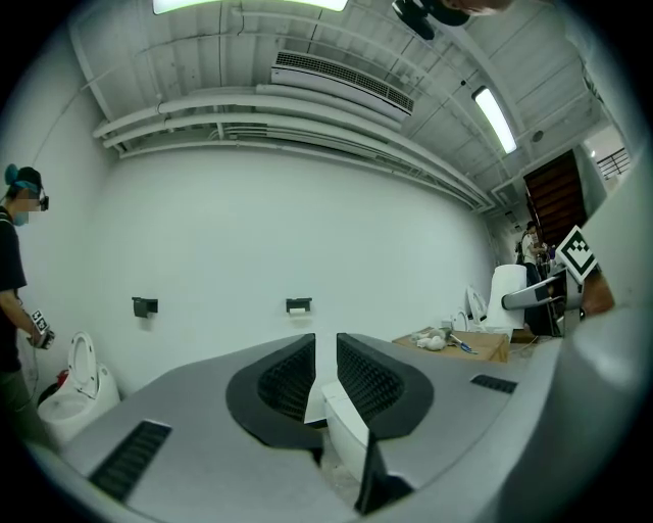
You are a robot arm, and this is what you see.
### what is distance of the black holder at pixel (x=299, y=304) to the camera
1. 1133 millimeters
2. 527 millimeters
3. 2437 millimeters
1

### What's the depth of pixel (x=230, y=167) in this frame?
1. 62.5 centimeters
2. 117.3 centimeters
2

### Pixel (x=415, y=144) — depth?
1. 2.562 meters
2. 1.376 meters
2

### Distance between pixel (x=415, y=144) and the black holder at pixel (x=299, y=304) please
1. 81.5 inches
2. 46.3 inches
1

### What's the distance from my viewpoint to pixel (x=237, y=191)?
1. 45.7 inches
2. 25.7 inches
1

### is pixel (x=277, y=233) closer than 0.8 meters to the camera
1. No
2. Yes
1

